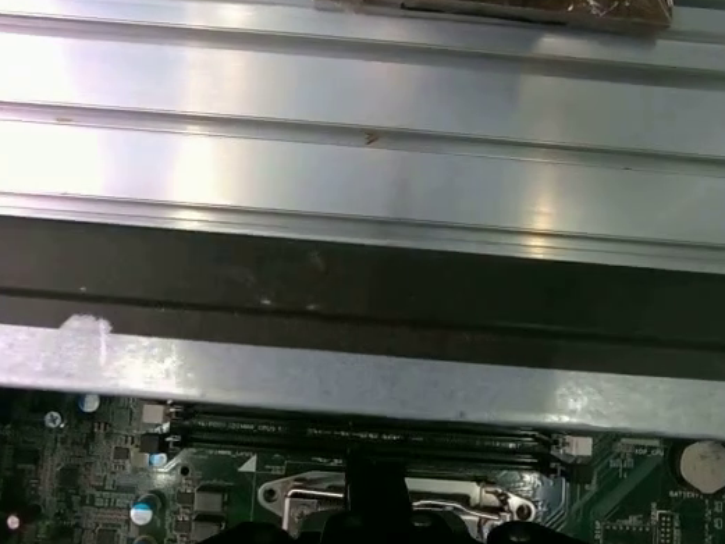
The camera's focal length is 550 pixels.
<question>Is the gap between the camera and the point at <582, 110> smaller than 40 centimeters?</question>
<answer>yes</answer>
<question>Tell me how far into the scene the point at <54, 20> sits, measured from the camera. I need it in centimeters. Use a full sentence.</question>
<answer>The distance from the camera to the point at <54, 20> is 23.5 centimeters.</answer>
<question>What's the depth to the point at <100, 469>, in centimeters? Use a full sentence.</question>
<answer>The range from the camera to the point at <100, 469> is 19.8 centimeters.</answer>
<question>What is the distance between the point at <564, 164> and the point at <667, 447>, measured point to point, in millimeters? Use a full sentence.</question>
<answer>The Euclidean distance from the point at <564, 164> to the point at <667, 447> measures 123 millimeters.</answer>
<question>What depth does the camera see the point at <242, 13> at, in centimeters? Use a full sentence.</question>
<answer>The camera sees the point at <242, 13> at a depth of 24.3 centimeters.</answer>
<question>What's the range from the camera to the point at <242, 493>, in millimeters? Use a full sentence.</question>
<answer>In this image, the depth of the point at <242, 493> is roughly 201 millimeters.</answer>
